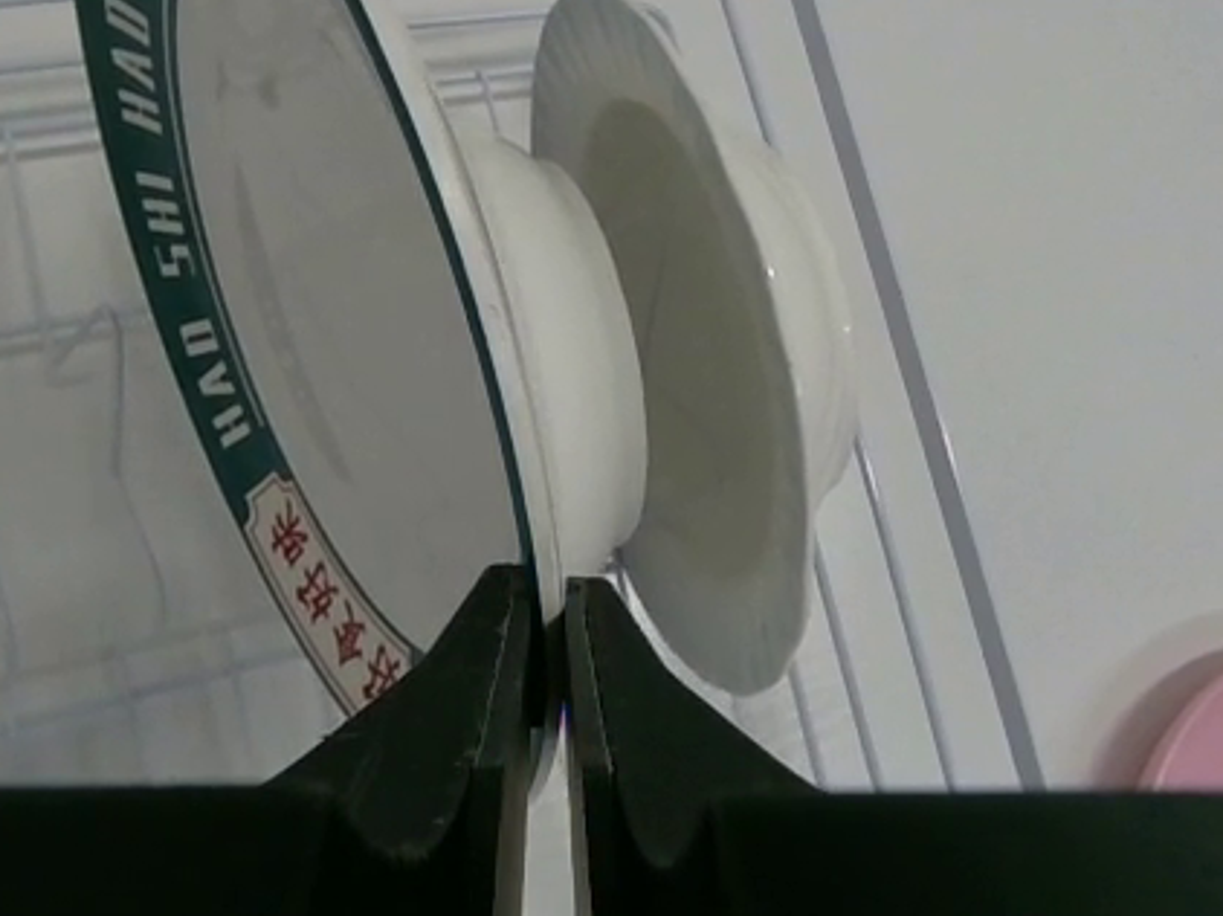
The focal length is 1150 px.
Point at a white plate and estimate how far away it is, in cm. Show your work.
Pixel: (720, 244)
Opposite edges: (642, 11), (787, 665)
Size in pixels = sqrt((787 - 642)^2 + (665 - 11)^2) = 670 px
Actual size: about 14.0 cm
Depth = focal length * actual size / size in pixels = 1150 * 14.0 / 670 = 24.0 cm
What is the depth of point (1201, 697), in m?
0.424
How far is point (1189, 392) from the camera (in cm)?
46.3
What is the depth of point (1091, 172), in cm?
46.9
